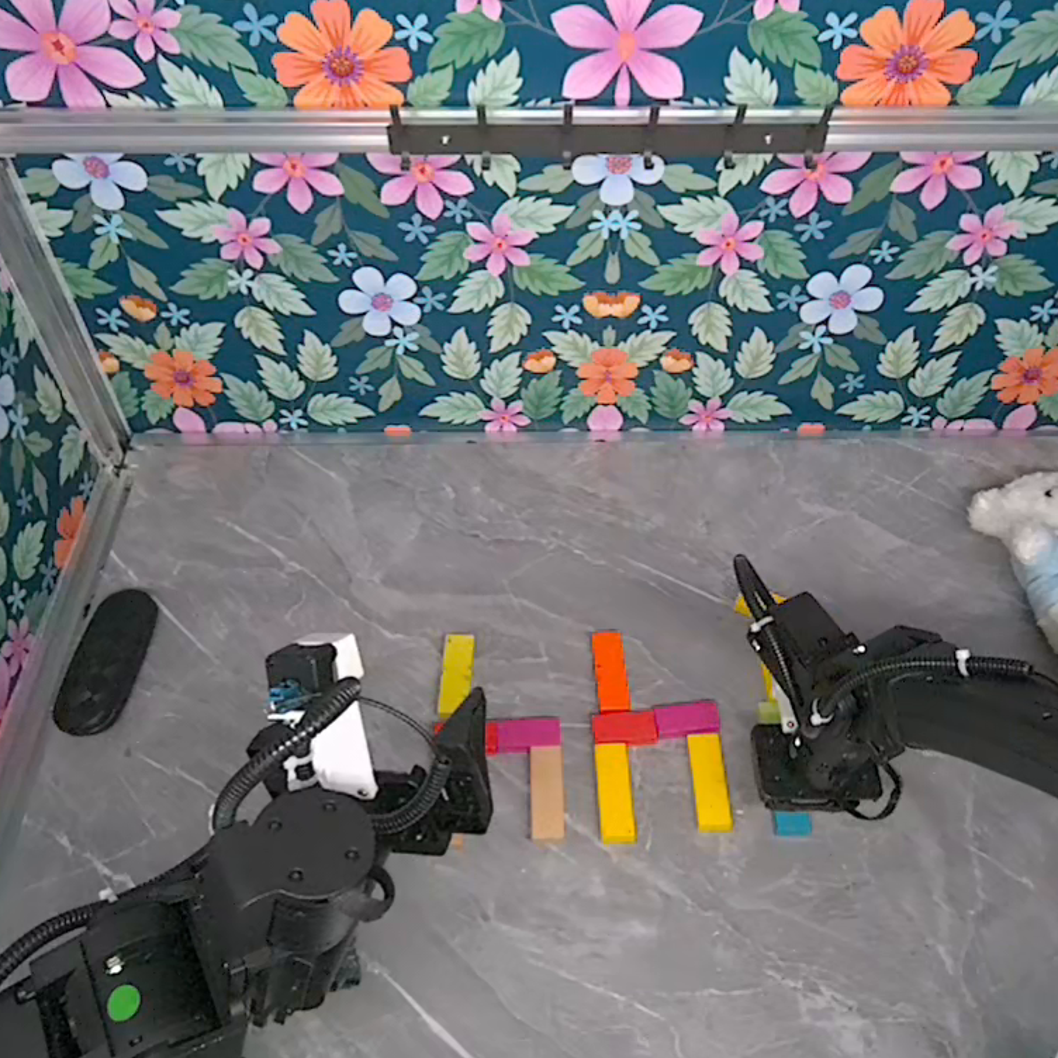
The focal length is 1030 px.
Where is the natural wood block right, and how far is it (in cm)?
(549, 764), 95.3 cm
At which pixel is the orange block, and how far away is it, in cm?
(611, 661), 102.6 cm
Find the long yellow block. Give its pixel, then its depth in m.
(459, 659), 1.025 m
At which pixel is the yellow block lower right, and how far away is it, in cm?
(612, 764), 95.2 cm
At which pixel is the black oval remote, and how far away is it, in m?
(97, 684), 0.980 m
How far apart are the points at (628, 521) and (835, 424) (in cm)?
31.0
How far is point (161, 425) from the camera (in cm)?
125.5
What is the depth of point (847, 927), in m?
0.870
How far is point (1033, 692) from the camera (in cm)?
58.9
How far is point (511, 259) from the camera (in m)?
1.082
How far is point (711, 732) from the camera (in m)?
0.978
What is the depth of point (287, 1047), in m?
0.813
